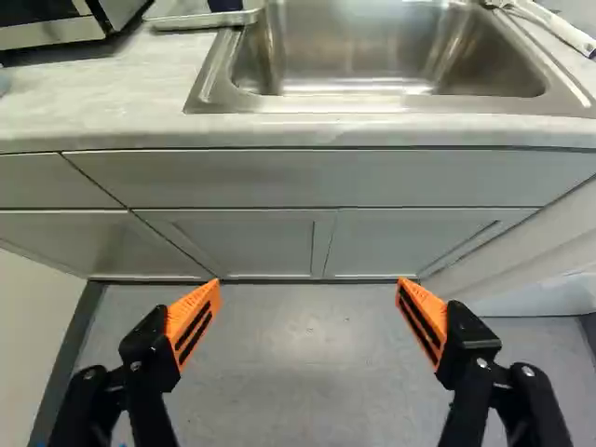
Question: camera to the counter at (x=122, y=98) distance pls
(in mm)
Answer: roughly 333 mm

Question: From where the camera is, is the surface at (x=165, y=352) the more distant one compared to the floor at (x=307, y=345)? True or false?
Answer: false

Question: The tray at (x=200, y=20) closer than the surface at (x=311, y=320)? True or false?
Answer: true

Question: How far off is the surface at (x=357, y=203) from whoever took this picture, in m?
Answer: roughly 0.458 m

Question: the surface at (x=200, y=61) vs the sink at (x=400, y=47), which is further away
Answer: the sink at (x=400, y=47)

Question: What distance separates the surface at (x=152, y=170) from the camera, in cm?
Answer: roughly 36.9 cm

